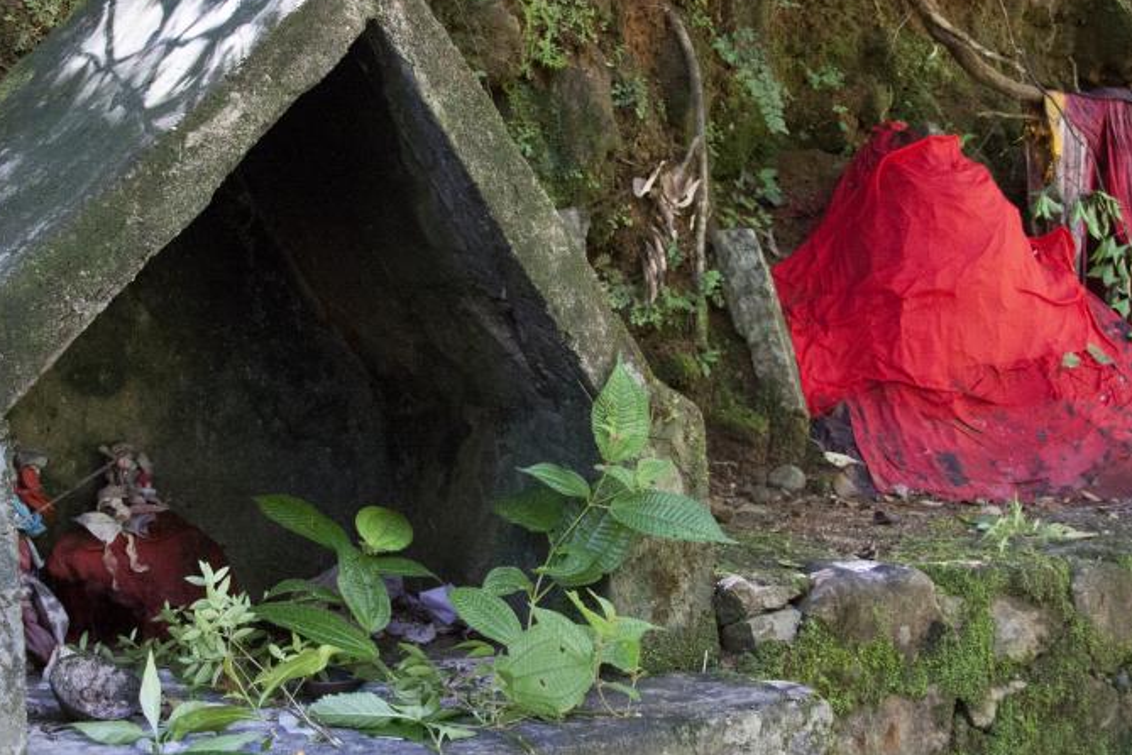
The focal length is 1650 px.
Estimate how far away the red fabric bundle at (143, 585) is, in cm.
300.4
